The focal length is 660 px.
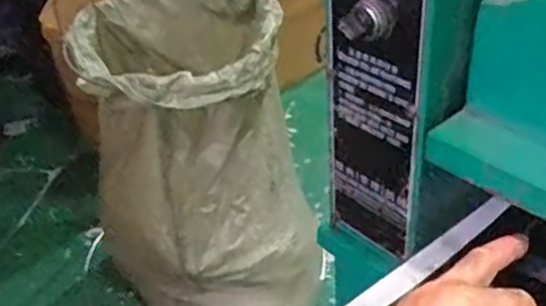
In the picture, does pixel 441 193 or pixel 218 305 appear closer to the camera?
pixel 441 193

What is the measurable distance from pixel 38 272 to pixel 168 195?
607mm

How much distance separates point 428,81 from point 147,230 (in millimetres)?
1253

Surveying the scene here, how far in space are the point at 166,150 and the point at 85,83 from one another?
0.791 feet

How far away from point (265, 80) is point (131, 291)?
83.5 centimetres

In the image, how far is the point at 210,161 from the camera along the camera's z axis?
5.140 feet

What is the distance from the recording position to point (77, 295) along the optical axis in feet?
6.380

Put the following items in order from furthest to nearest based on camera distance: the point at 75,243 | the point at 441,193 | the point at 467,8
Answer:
the point at 75,243 → the point at 441,193 → the point at 467,8

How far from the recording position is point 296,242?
5.802 ft

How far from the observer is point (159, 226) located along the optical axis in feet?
5.364

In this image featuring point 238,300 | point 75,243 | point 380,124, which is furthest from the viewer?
point 75,243

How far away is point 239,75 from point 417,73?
1.002 metres

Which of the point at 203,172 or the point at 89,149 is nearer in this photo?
the point at 203,172

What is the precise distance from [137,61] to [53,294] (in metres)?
0.749

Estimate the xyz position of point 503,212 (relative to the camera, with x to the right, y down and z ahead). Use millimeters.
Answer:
(194, 51, 573)

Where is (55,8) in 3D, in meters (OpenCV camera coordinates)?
(-0.739, -0.492, 2.221)

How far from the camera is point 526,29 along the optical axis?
44.6 centimetres

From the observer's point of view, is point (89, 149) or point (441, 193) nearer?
point (441, 193)

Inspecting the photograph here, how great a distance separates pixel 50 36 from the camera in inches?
90.39

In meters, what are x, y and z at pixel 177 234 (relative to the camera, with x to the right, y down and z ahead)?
(-0.237, 0.202, 1.623)

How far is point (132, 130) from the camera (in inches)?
58.86

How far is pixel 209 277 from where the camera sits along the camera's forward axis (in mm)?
1666

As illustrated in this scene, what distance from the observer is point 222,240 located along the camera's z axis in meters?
1.660
